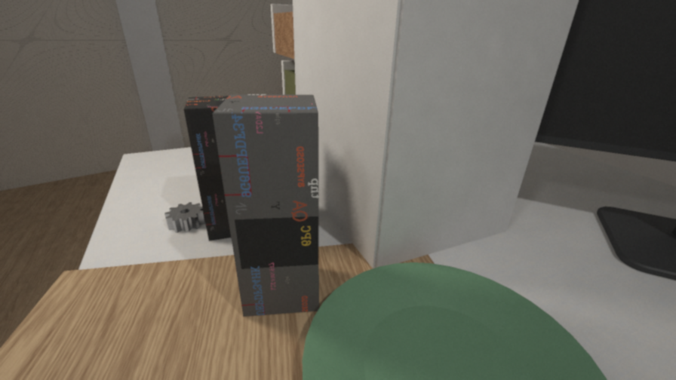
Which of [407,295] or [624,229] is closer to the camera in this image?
[407,295]

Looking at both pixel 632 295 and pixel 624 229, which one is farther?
pixel 624 229

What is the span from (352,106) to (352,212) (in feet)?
0.44

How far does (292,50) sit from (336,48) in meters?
0.23

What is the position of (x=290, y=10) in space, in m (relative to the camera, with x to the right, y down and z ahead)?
(-0.098, -0.369, 0.662)

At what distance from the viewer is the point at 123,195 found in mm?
545

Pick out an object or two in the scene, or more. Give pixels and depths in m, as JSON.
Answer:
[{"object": "box", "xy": [271, 199], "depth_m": 0.268}, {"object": "gear", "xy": [185, 217], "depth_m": 0.452}]

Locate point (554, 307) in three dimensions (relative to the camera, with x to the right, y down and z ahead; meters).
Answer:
(0.232, 0.127, 0.346)

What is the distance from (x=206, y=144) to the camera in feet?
1.25

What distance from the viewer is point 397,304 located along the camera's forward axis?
337 mm

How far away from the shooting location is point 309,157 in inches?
10.06

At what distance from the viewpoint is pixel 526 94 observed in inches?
14.62

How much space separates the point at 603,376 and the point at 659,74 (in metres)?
0.35

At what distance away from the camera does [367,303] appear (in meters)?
0.33

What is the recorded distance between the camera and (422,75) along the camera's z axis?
0.30 meters

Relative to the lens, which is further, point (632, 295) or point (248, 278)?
point (632, 295)

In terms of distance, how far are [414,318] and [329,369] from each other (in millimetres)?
104

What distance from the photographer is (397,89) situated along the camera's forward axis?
29.8cm
